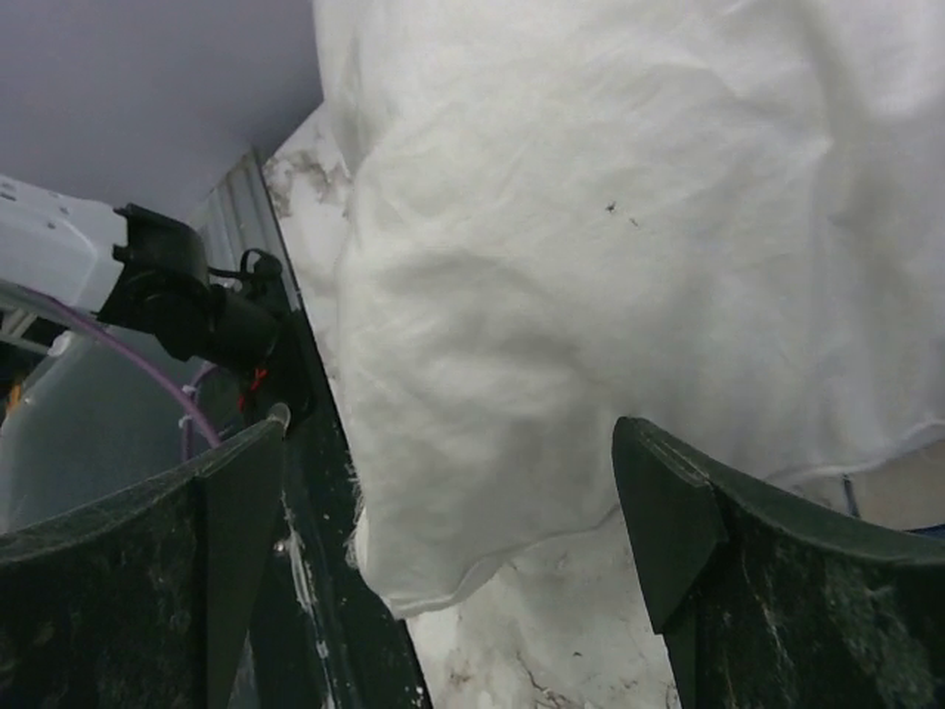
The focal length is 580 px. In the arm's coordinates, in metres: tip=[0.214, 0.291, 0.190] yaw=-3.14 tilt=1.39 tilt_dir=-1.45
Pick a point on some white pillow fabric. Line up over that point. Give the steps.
White pillow fabric: at (660, 235)
Going straight down, the gripper lands at: (491, 450)
Gap right in the image ≈ 0.058 m
Gap up in the image ≈ 0.044 m
Image right, in the arm's axes = (cos(yaw), sin(yaw)) = (cos(-3.14), sin(-3.14)) = (-1.000, -0.002)
Image up, in the arm's axes = (-sin(yaw), cos(yaw)) = (0.002, -1.000)
Move = gap right * image right + gap up * image up = 0.058 * (-1.000, -0.002) + 0.044 * (0.002, -1.000) = (-0.058, -0.044) m
Target = tip + move = (0.214, 0.291) + (-0.058, -0.044) = (0.156, 0.247) m
Length of the move = sqrt((-0.058)^2 + (-0.044)^2) = 0.073 m
Lined up before moving (within 0.02 m)? 0.073 >= 0.02, so no
